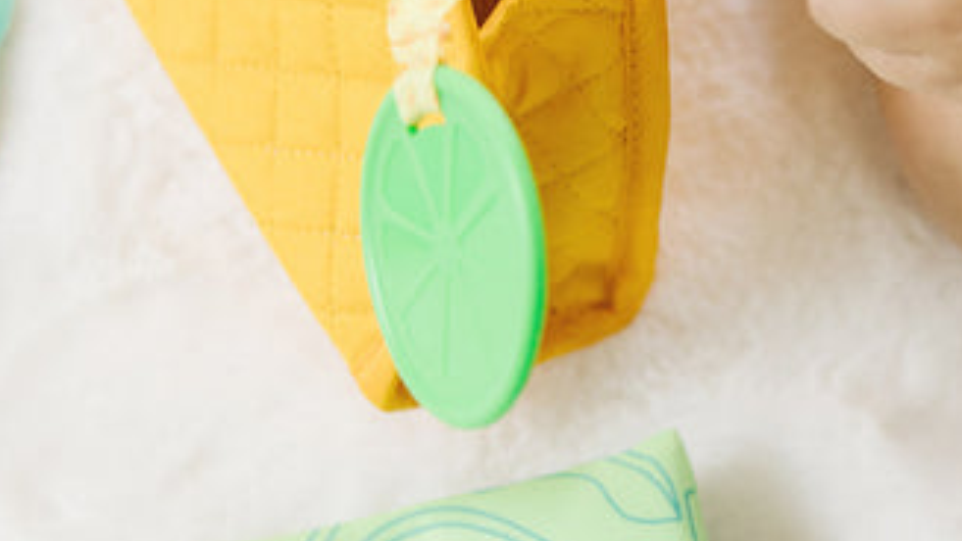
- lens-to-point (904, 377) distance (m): 0.66
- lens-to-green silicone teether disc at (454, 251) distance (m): 0.59
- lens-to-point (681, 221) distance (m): 0.66
